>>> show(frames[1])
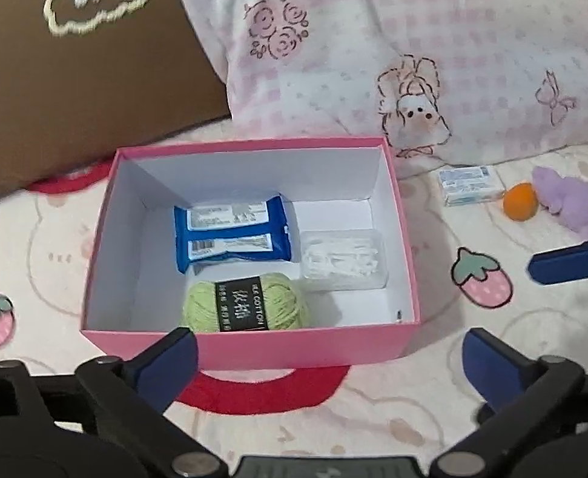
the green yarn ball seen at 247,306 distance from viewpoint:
39.1 centimetres.
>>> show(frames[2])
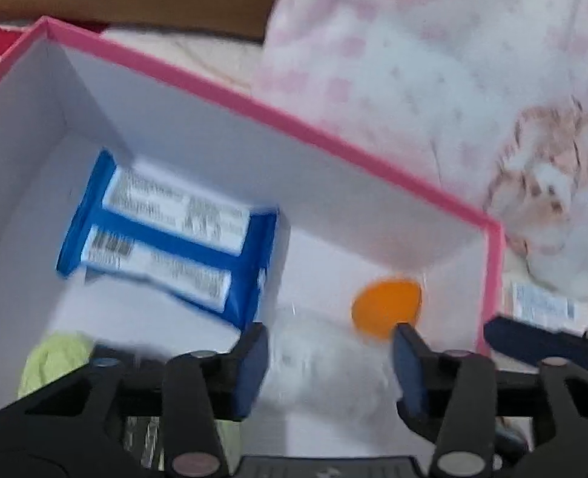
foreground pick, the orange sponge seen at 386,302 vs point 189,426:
Point 189,426.
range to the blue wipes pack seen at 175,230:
26.4 centimetres.
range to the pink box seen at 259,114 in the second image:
21.7 centimetres.
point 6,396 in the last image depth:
21.9 centimetres.
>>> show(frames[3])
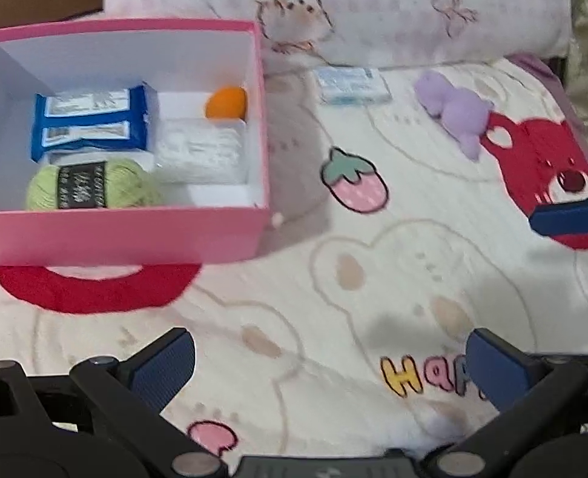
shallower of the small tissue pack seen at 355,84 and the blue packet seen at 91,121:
The blue packet.
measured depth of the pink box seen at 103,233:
32.3 centimetres.
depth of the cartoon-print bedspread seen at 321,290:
40.8 centimetres.
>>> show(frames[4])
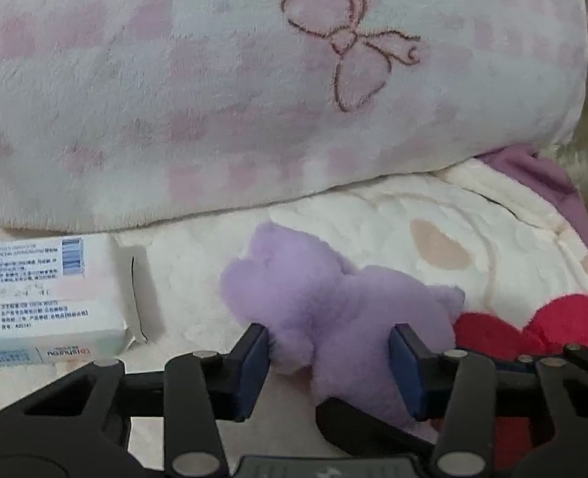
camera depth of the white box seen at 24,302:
13.5 centimetres.
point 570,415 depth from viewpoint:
6.6 centimetres.
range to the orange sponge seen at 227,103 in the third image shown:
44.2 centimetres.
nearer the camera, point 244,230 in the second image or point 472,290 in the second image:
Point 472,290 in the second image.
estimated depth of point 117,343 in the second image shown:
25.1 centimetres.
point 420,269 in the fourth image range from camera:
22.3 centimetres.
